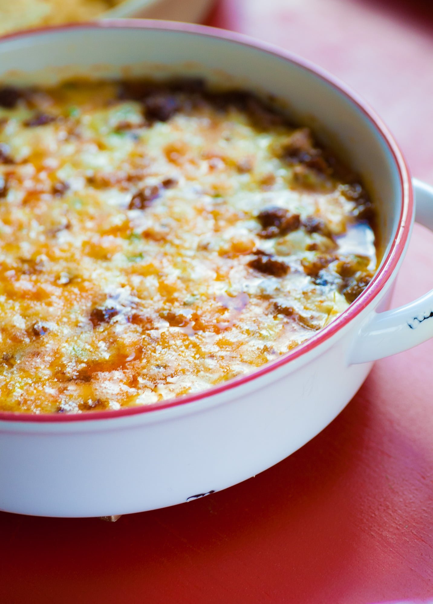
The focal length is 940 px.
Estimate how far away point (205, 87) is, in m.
0.39
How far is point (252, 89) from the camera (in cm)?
37.9
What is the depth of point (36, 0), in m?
0.45
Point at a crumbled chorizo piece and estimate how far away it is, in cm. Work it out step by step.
Pixel: (305, 151)
Edges: (289, 138), (330, 172)
Size in the image = √((330 - 289)² + (172 - 138)²) = 53 px
True size ≈ 2.0 cm
Depth = focal length · true size / size in the image = 940 · 2.0 / 53 = 35.5 cm
